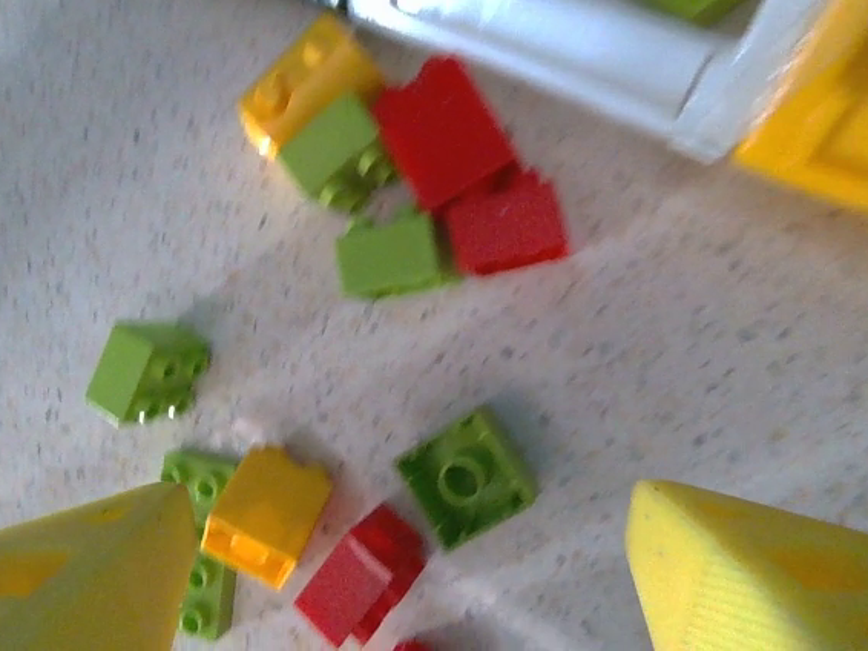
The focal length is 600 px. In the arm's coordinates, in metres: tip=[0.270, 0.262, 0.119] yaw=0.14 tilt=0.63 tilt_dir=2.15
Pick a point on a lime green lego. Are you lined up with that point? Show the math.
Lime green lego: at (470, 481)
Going straight down, the gripper lands at: (495, 434)
Error right in the image ≈ -0.008 m
Error up in the image ≈ -0.014 m
Image right, in the arm's axes = (cos(yaw), sin(yaw)) = (cos(0.14), sin(0.14)) = (0.990, 0.140)
Image up, in the arm's axes = (-sin(yaw), cos(yaw)) = (-0.140, 0.990)
Move = error right × image right + error up × image up = -0.008 × (0.990, 0.140) + (-0.014) × (-0.140, 0.990) = (-0.006, -0.015) m
Target = tip + move = (0.270, 0.262) + (-0.006, -0.015) = (0.264, 0.247) m
Length of the move = √((-0.006)² + (-0.015)²) = 0.016 m
Lined up (within 0.02 m)? 0.016 < 0.02, so yes
